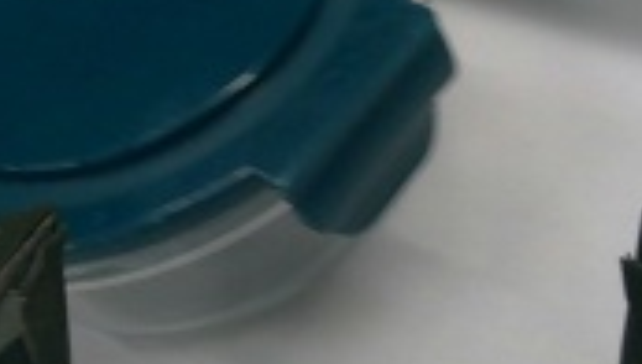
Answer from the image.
Prompt: Guess how far the closed side latch seen at column 380, row 131 is from the lens.
(A) 105 millimetres
(B) 158 millimetres
Response: (B) 158 millimetres

Prompt: How far does pixel column 413, row 46 lie from the point of view of this shot?
(A) 161 millimetres
(B) 304 millimetres
(C) 577 millimetres
Response: (A) 161 millimetres

Prompt: Which has the larger depth value, pixel column 361, row 343 or pixel column 120, row 113?
(A) pixel column 361, row 343
(B) pixel column 120, row 113
Response: (A) pixel column 361, row 343

Prompt: Depth reading at pixel column 198, row 39?
(A) 101 millimetres
(B) 174 millimetres
Response: (B) 174 millimetres

